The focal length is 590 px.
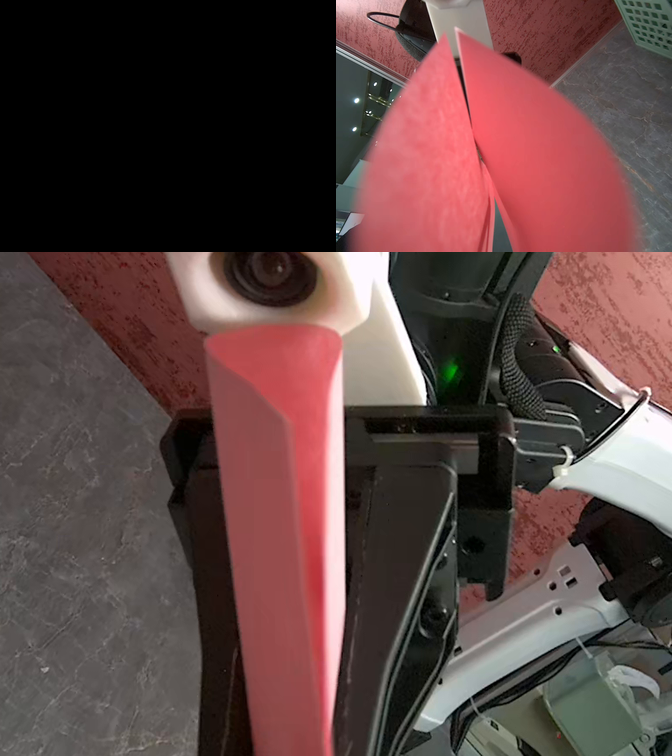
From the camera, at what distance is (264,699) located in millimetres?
99

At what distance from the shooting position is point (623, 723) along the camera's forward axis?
924mm

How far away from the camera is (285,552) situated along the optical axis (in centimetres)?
9.5

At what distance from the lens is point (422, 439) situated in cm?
15.9

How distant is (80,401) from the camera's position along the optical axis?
0.657 meters

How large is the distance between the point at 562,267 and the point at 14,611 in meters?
0.641

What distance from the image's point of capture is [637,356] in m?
0.689

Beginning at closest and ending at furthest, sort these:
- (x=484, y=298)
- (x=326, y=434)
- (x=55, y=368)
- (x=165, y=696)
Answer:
1. (x=326, y=434)
2. (x=484, y=298)
3. (x=165, y=696)
4. (x=55, y=368)

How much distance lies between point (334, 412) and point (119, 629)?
18.87 inches

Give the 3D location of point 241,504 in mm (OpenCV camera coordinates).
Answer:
(-15, 0, 95)

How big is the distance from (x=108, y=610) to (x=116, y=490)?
0.459 ft

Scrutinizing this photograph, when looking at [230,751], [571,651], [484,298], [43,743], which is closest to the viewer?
[230,751]

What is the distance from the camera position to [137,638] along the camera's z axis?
21.11 inches

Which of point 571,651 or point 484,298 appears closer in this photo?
point 484,298

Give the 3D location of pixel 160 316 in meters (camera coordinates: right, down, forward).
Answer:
(-0.226, -0.230, 0.764)

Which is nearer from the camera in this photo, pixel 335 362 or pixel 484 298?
pixel 335 362

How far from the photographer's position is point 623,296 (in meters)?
0.667

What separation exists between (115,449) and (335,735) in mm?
608

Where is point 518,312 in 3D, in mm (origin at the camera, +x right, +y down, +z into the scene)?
(72, -71, 225)

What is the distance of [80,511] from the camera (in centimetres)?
56.7

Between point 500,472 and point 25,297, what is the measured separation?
69.2 cm

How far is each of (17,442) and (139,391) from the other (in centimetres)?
22.4

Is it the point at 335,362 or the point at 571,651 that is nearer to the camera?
the point at 335,362
